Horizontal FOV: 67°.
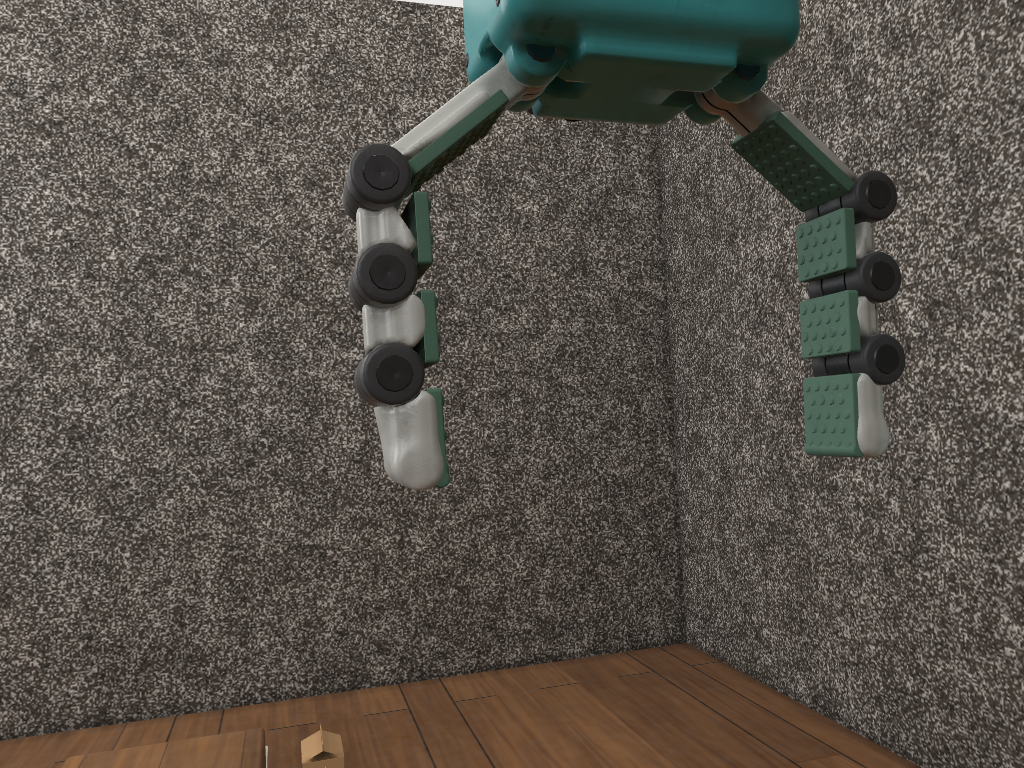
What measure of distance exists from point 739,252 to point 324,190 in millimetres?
1415

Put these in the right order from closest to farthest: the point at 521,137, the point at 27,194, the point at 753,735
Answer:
the point at 753,735
the point at 27,194
the point at 521,137

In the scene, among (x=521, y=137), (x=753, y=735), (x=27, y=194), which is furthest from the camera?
(x=521, y=137)

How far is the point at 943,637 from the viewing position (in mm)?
1787

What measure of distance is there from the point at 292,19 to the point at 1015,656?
109.17 inches

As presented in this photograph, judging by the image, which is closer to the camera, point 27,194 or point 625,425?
point 27,194

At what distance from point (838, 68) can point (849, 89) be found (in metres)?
0.080

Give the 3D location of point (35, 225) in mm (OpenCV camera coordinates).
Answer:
(-1482, -493, 2405)

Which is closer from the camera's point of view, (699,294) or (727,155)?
(727,155)

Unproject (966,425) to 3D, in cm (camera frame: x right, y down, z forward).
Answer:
(100.4, 9.2, 170.8)

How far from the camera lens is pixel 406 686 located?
2.608m

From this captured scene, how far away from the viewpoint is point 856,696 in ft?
6.789

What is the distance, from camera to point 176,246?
251.7cm

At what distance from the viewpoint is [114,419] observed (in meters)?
2.436

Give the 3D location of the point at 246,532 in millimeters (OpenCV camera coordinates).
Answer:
(-868, 485, 2527)

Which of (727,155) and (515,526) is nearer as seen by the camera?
(727,155)

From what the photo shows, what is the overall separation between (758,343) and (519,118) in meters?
1.222

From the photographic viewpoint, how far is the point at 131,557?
95.58 inches

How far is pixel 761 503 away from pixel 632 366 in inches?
29.31

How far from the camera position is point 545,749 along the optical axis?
206.2 centimetres

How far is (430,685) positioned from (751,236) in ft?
5.965

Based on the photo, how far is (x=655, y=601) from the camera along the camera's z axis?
2922 millimetres

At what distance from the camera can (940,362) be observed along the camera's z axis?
1.770 meters
